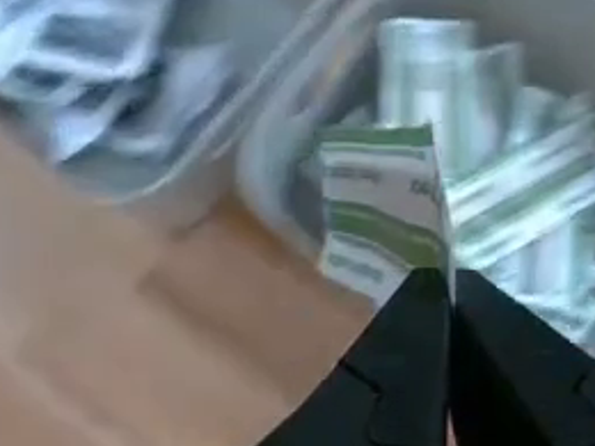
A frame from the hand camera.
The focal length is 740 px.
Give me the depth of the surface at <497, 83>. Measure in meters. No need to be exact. 0.29 m
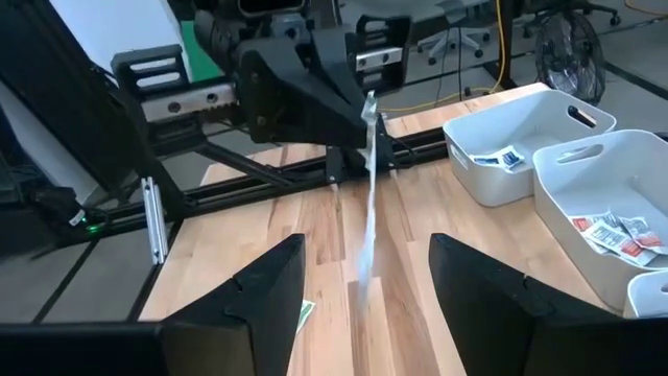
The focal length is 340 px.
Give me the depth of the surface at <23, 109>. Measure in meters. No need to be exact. 2.23 m
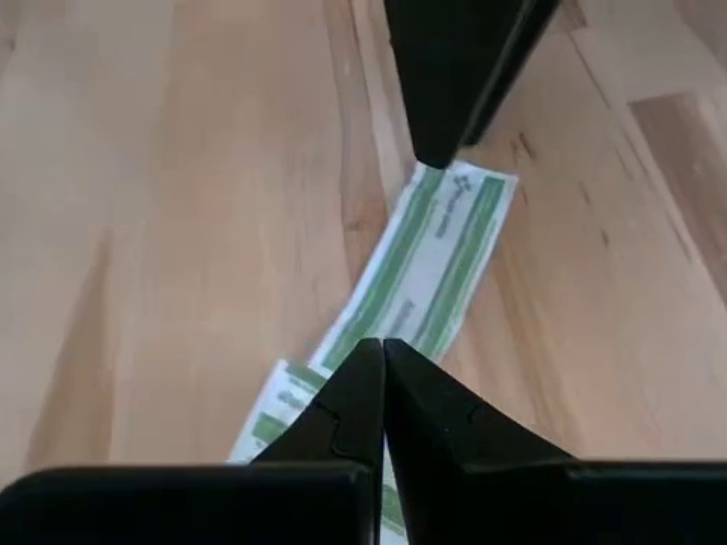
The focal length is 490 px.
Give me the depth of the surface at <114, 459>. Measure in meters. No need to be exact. 0.14 m
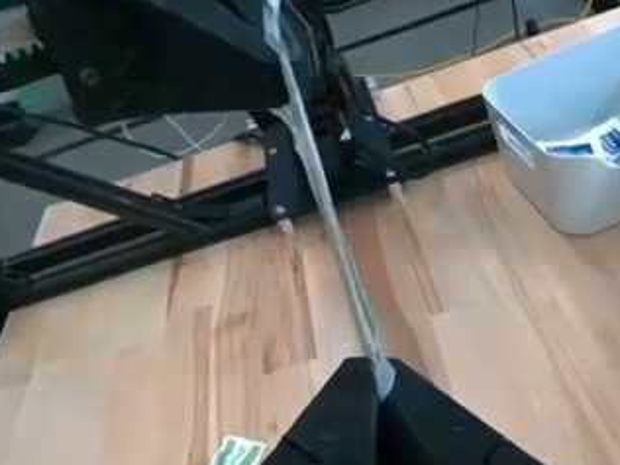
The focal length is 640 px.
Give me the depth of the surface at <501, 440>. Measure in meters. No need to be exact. 0.07 m
